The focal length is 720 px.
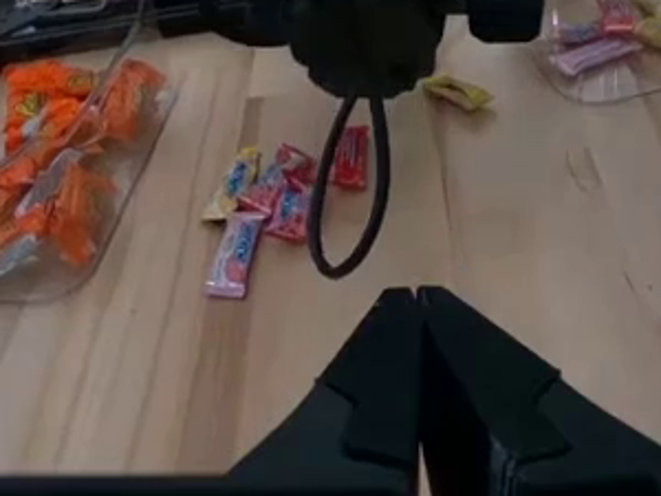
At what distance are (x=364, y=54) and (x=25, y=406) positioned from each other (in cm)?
25.2

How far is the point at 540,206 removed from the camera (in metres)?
0.410

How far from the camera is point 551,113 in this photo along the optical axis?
1.528ft

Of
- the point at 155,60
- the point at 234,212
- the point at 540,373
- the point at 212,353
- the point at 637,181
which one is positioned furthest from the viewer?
the point at 155,60

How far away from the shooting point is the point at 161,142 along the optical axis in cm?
52.3

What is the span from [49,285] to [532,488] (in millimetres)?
421

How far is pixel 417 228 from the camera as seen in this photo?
0.417 metres

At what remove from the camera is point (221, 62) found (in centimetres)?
58.9

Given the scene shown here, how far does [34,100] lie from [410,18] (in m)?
0.358

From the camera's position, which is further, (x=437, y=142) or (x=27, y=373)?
(x=437, y=142)

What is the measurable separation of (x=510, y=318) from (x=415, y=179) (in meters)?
0.122

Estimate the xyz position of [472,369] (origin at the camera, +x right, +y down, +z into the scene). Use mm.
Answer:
(15, 13, 78)

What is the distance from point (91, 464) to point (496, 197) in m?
0.262

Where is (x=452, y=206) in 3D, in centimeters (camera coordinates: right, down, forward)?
(7.3, -2.5, 42.3)

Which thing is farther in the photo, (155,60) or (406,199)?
(155,60)

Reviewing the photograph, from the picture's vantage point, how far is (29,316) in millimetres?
424

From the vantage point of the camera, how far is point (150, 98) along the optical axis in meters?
0.522

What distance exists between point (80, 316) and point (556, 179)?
291mm

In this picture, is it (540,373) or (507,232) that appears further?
(507,232)

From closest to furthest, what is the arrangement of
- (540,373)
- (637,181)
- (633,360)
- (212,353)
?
(540,373)
(633,360)
(212,353)
(637,181)

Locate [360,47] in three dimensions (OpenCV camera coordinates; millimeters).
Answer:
(14, -91, 319)

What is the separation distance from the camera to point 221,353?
38.0 cm

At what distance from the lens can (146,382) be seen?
37.5cm
